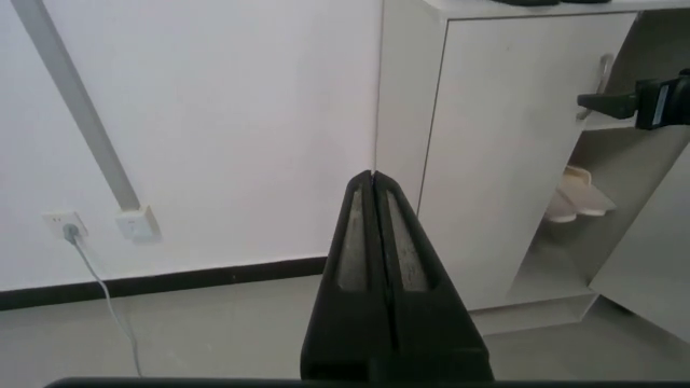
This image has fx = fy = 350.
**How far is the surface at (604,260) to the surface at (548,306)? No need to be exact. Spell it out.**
Twenty-one centimetres

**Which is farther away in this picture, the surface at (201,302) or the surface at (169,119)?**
The surface at (201,302)

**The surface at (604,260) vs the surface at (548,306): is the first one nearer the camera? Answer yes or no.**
Yes

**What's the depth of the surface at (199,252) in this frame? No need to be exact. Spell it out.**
Eighty-two centimetres

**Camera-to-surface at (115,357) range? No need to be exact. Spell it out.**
Seventy-seven centimetres

